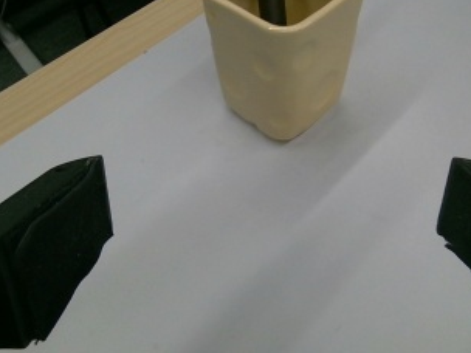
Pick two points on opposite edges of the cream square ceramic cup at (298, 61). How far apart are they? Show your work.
Physical size ~ 9.5 cm
Edges: (216, 61), (347, 61)
Size in the image = 347 - 216 = 131 px
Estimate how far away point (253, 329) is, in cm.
20.6
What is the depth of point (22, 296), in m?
0.061
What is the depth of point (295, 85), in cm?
21.6
